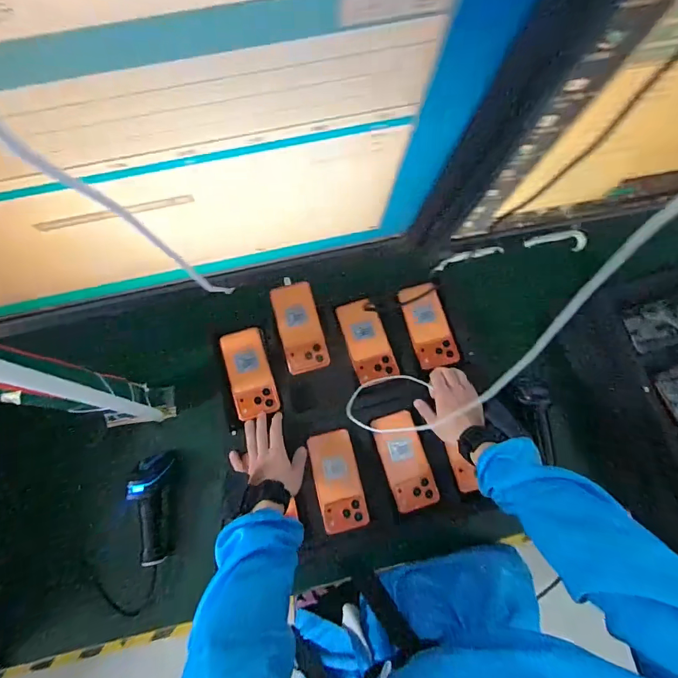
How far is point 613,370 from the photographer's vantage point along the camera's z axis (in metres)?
0.695

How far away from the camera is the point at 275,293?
75.2 cm

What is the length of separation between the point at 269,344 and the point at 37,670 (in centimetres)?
141.0

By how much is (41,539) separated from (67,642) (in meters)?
0.161

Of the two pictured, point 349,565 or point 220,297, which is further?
point 220,297

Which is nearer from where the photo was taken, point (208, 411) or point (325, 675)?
point (325, 675)

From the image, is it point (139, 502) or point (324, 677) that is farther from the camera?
point (139, 502)

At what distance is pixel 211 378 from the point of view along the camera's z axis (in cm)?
77.3

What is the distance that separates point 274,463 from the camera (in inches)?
24.29

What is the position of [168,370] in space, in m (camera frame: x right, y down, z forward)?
(-0.312, 0.057, 0.734)

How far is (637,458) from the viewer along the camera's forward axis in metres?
0.670

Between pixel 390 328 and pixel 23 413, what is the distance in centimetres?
61.6

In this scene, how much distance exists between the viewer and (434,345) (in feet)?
2.481

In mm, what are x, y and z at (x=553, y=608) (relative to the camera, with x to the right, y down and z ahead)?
(313, 394, 587)

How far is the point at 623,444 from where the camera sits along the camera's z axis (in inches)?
27.06

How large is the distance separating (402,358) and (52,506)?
2.051 ft

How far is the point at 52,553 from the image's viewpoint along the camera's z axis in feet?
2.048

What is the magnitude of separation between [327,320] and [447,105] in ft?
1.978

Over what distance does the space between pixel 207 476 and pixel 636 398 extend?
0.757 m

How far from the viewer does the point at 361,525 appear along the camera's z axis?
67.9cm

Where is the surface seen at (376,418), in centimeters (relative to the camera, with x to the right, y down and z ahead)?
(6.9, 14.5, 73.2)
